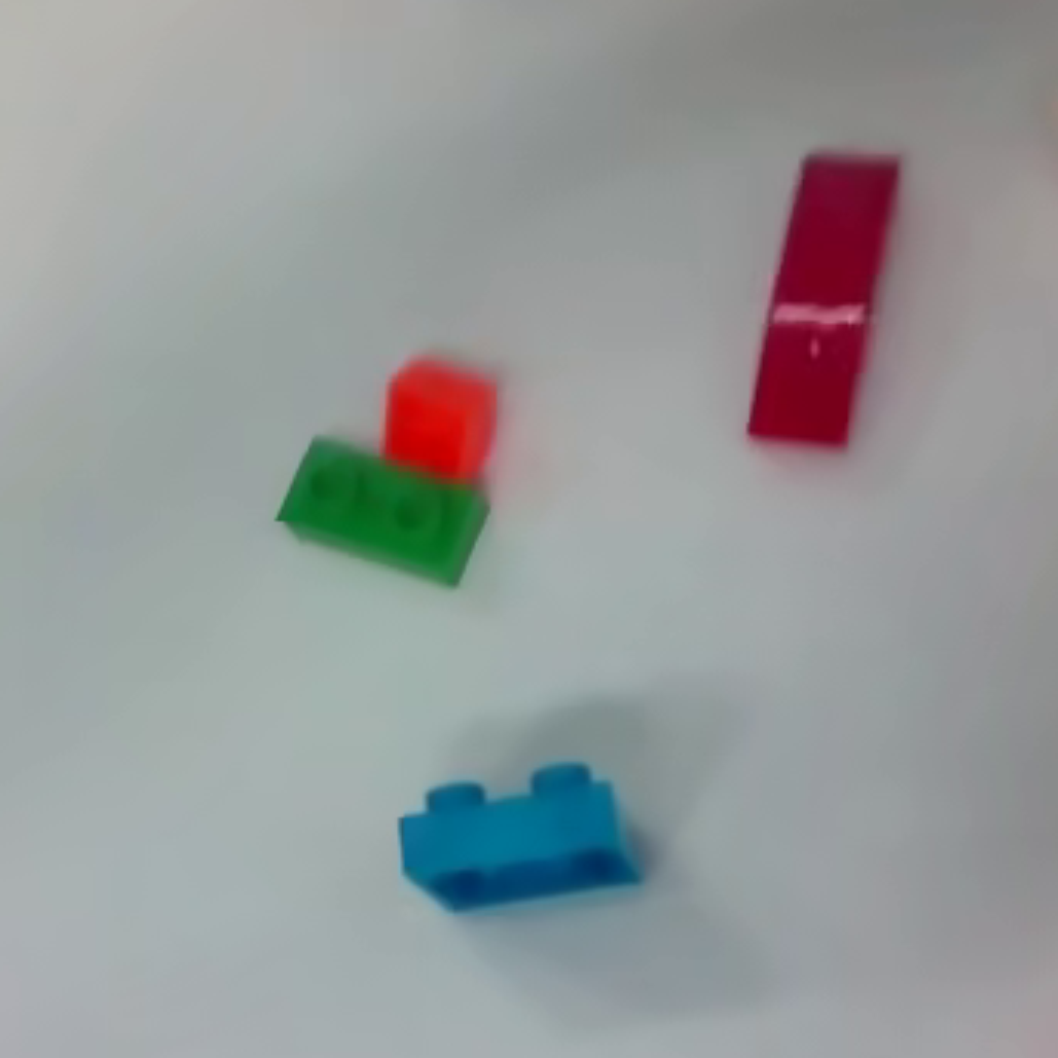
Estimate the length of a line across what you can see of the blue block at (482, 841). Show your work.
True span ≈ 3.2 cm
Edge pixels: (404, 854), (620, 820)
Apparent span = √((620 - 404)² + (854 - 820)²) = 219 px
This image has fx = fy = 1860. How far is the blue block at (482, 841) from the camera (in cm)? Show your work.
Depth = focal length × true span / apparent span = 1860 × 3.2 / 219 = 27.2 cm
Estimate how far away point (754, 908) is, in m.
0.287
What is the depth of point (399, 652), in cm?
31.5
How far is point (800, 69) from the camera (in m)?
0.326
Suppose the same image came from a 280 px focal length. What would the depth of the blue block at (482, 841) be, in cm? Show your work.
Depth = focal length × true span / apparent span = 280 × 3.2 / 219 = 4.1 cm
